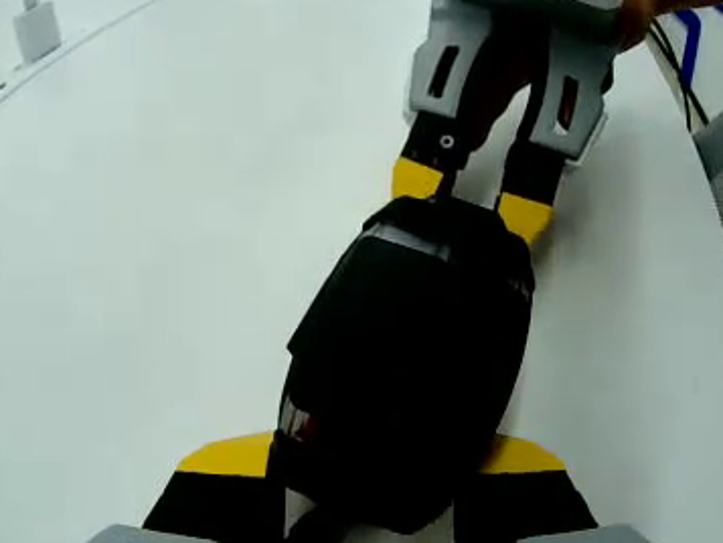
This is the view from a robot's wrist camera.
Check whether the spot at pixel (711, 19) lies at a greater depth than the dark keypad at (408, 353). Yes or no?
yes
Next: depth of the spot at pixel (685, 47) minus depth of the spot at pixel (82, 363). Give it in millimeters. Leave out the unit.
1939
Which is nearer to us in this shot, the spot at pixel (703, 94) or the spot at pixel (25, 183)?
spot at pixel (25, 183)
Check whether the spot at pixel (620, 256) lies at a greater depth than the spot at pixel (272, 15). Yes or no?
no
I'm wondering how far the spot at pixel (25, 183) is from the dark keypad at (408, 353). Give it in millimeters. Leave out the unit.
260
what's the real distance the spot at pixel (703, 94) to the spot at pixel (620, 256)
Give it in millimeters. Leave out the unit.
2934
